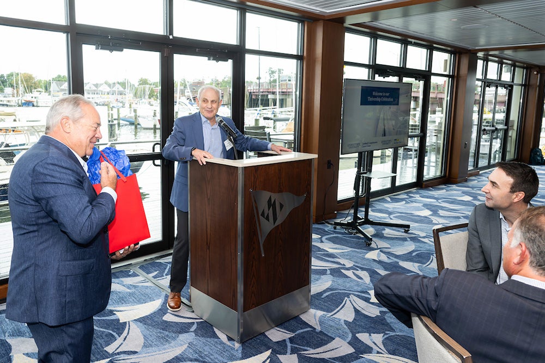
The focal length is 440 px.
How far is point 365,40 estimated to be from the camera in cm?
671

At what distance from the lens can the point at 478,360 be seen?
137cm

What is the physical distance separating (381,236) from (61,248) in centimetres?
441

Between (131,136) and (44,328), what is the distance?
9.47 ft

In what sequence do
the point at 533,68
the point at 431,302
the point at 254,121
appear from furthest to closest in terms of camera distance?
the point at 533,68 > the point at 254,121 > the point at 431,302

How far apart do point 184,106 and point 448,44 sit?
18.7 ft

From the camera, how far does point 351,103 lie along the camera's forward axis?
514 centimetres

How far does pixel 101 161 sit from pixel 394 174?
4320mm

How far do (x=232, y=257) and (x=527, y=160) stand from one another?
12129 millimetres

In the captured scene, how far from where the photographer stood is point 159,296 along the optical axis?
145 inches

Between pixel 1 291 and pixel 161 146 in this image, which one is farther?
pixel 161 146

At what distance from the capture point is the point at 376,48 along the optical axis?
22.6 feet

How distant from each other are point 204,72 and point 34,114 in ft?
5.74

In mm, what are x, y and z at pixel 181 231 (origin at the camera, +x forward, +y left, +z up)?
(3361, 700, -387)

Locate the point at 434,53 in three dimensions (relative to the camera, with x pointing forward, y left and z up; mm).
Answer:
(8273, -3079, 2432)

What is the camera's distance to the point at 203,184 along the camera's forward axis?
120 inches

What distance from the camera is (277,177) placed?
2967 millimetres

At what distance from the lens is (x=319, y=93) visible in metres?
5.78

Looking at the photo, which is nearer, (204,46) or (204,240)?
(204,240)

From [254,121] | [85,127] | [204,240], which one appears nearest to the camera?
[85,127]

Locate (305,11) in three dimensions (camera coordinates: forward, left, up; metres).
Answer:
(5.30, -0.40, 2.07)

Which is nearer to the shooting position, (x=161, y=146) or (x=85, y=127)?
(x=85, y=127)

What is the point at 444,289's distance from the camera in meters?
1.43
